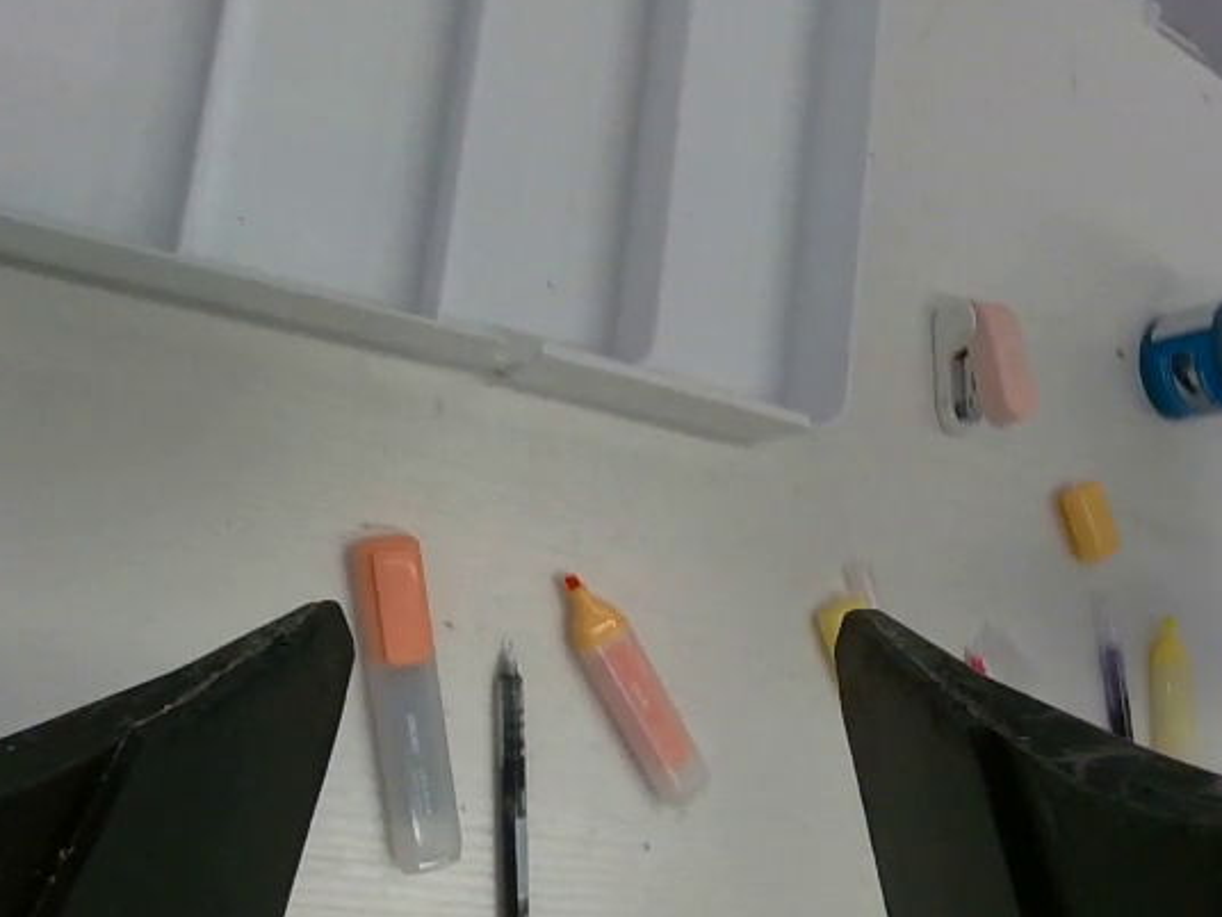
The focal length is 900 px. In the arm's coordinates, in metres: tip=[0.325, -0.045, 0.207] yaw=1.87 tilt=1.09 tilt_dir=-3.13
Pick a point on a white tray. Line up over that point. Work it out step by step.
White tray: pixel (550, 176)
Spot straight below the gripper: (361, 634)
Error right in the picture ≈ 0.065 m
Error up in the picture ≈ 0.181 m
Picture right, in the arm's axes = (cos(yaw), sin(yaw)) = (cos(1.87), sin(1.87)) = (-0.295, 0.956)
Picture up, in the arm's axes = (-sin(yaw), cos(yaw)) = (-0.956, -0.295)
Move = error right * picture right + error up * picture up = 0.065 * (-0.295, 0.956) + 0.181 * (-0.956, -0.295) = (-0.192, 0.009) m
Goal = tip + move = (0.325, -0.045) + (-0.192, 0.009) = (0.133, -0.036) m
Distance to move = sqrt((-0.192)^2 + 0.009^2) = 0.192 m
Lined up already (within 0.02 m)? 0.192 >= 0.02, so no
